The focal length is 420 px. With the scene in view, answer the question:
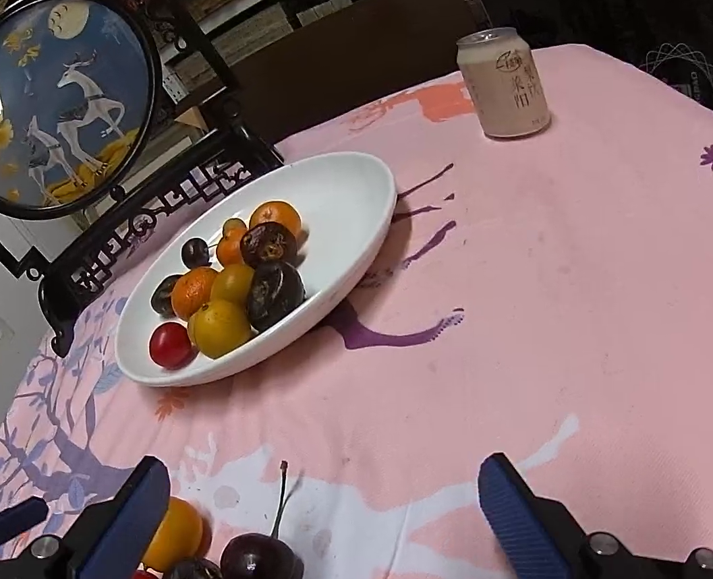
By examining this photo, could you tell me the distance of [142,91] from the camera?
1.343 feet

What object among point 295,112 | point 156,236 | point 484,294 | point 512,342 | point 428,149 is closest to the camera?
point 512,342

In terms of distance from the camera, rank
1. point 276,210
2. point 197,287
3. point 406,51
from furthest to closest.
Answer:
point 406,51 > point 276,210 > point 197,287

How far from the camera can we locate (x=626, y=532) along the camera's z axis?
3.92 inches

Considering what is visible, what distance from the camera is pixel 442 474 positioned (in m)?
0.150

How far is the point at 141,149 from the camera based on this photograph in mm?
445

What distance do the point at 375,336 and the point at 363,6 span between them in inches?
40.04

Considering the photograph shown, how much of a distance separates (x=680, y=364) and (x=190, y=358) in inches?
11.45

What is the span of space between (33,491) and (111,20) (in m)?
0.519

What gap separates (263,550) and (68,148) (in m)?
0.504

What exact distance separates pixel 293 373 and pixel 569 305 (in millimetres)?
152

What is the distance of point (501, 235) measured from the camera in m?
0.237

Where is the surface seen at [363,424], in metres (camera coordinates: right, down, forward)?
(0.004, 0.062, 0.185)

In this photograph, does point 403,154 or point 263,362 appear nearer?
point 263,362

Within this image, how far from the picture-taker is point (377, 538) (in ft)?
0.457

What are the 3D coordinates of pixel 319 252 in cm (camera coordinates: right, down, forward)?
(-2.7, -2.7, 30.2)

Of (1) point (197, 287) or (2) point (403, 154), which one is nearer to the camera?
(1) point (197, 287)

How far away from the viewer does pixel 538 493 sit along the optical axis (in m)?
0.126

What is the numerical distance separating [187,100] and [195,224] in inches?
37.21

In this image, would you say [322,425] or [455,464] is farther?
[322,425]

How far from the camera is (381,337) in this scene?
0.730ft

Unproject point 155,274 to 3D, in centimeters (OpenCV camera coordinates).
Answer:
(-19.4, -1.9, 37.0)

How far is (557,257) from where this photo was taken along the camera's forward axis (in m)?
0.204
